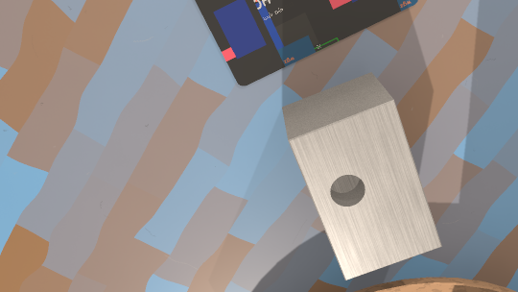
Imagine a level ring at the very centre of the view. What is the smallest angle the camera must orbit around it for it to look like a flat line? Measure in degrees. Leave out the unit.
70
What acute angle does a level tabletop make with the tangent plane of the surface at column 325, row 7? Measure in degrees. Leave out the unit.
0
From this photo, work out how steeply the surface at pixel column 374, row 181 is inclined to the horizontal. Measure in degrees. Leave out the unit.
0
